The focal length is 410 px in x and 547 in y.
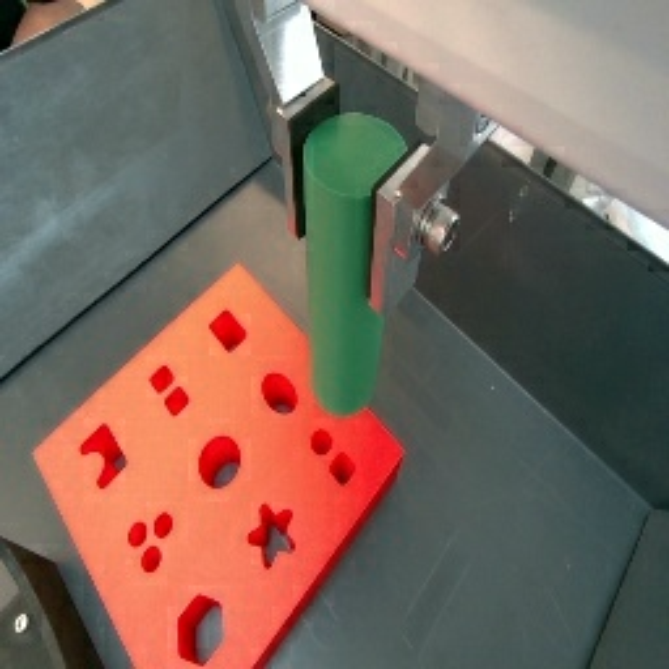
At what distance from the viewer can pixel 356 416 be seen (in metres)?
0.36

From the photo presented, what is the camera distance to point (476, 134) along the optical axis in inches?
3.79

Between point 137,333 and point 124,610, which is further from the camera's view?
point 137,333

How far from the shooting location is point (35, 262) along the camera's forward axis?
1.447 feet

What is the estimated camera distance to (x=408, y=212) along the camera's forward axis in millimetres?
104

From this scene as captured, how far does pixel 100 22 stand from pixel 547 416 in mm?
596

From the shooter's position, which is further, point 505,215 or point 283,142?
point 505,215

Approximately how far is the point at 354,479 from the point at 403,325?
0.17 meters

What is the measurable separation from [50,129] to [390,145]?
1.563 feet

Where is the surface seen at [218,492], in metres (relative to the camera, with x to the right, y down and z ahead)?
(-0.089, 0.097, 0.333)

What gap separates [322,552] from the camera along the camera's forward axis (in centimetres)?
31.5

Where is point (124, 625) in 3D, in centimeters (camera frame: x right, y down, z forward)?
(-14.7, 15.9, 29.2)

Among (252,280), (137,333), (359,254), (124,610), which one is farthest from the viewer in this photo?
(137,333)

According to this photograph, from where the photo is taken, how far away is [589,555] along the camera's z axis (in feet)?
1.18

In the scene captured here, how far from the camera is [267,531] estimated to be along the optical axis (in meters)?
0.34

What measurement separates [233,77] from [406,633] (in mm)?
532

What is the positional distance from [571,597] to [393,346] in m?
0.23

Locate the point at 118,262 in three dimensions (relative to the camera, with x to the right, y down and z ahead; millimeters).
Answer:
(-246, -64, 480)

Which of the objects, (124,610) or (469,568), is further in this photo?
(469,568)

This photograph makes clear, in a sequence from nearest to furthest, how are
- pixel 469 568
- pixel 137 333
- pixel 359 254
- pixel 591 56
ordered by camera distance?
pixel 591 56 < pixel 359 254 < pixel 469 568 < pixel 137 333

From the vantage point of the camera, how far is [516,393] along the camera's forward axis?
42.5cm

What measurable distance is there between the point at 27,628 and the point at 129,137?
1.279 ft

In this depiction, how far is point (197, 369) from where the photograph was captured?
0.38 meters
